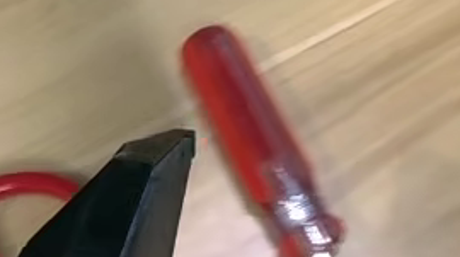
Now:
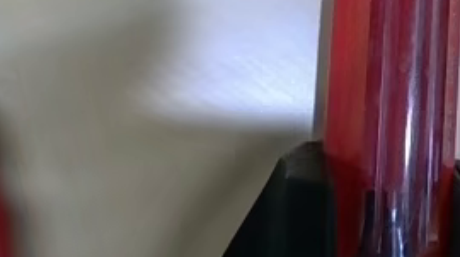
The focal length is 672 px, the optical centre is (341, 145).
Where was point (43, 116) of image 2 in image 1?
hidden
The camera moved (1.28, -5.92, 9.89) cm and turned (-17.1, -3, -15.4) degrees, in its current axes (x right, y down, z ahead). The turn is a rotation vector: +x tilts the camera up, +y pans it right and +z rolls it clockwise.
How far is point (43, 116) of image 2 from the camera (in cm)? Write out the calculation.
Match in image 1: hidden, so can't triangulate
Estimated depth ≈ 12.5 cm
